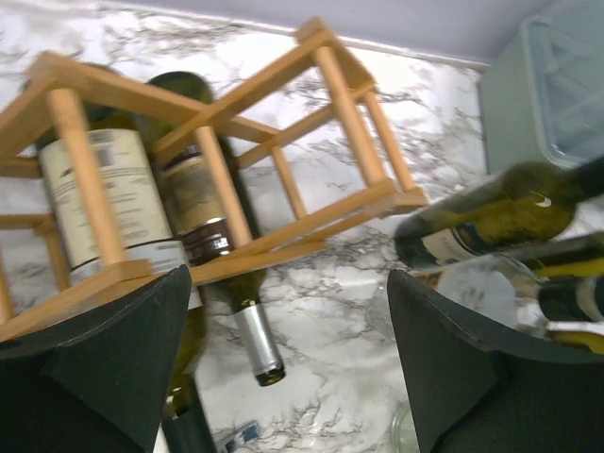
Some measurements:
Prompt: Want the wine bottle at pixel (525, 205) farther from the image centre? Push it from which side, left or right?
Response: left

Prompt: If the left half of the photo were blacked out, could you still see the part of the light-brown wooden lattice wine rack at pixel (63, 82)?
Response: no

